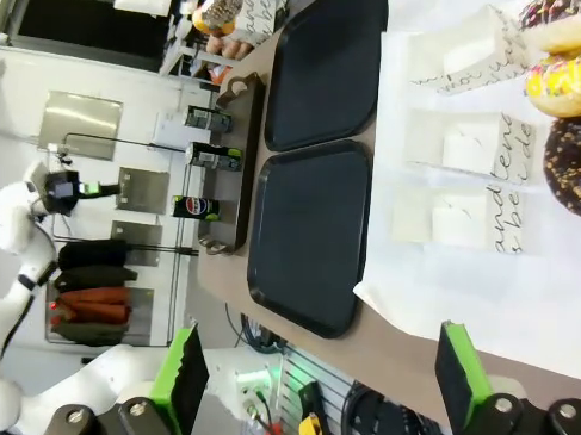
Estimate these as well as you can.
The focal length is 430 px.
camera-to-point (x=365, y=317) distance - 50.7 centimeters
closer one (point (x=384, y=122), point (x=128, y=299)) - Point (x=384, y=122)
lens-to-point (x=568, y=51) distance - 26.7 centimeters
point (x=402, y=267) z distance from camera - 42.8 centimeters
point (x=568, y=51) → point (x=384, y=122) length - 21.1 centimeters
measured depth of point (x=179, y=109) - 400.1 centimeters
